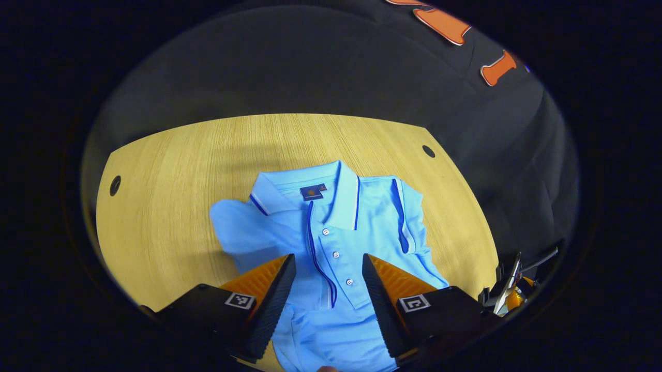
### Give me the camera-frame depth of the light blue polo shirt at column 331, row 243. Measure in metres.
Approximately 0.212 metres.

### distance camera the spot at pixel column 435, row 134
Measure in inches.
22.8 inches or so.

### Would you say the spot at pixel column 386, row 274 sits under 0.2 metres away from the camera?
yes

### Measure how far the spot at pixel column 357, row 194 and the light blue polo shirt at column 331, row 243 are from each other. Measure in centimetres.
Somewhere around 9.8 centimetres.

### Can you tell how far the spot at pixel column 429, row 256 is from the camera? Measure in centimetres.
It's roughly 22.4 centimetres from the lens.

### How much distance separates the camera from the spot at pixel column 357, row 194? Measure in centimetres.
26.3 centimetres.

